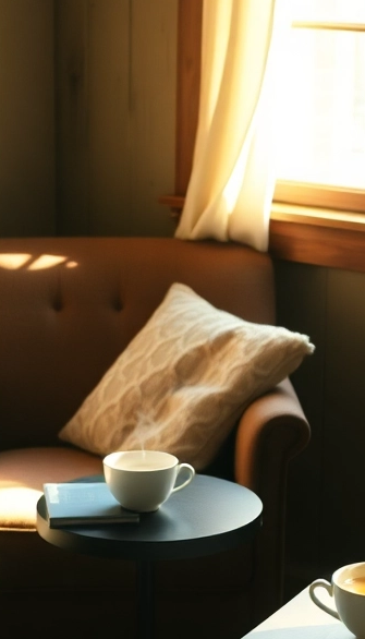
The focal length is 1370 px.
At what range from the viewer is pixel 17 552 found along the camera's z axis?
8.57 ft

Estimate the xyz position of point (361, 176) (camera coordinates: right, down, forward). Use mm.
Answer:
(411, -330, 3153)

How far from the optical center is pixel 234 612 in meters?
2.68

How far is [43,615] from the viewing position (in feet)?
8.78

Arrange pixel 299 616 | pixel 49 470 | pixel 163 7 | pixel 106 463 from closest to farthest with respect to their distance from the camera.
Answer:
pixel 299 616
pixel 106 463
pixel 49 470
pixel 163 7

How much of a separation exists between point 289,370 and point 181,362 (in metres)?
0.25

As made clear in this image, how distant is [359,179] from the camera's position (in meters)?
3.16

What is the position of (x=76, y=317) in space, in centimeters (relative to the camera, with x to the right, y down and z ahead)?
(-24, 0, 317)

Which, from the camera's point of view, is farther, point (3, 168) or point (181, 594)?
point (3, 168)

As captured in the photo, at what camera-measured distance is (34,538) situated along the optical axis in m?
2.60

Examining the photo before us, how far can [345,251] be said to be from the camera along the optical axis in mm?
3107

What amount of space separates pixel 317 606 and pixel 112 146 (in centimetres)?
229

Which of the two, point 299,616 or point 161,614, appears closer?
point 299,616

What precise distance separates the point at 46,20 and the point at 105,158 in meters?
0.39

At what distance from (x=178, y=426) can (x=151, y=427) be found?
0.34 ft

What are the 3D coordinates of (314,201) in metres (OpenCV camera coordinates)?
(0.31, -0.28, 3.21)

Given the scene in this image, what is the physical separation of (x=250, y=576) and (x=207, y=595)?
9cm

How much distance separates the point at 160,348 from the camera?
2939 mm

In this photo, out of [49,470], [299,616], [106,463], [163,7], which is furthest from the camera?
[163,7]

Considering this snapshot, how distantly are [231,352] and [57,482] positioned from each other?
441 millimetres

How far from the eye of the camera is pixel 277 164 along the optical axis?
10.3ft

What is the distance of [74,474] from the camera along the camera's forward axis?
112 inches

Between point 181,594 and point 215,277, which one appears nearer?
point 181,594
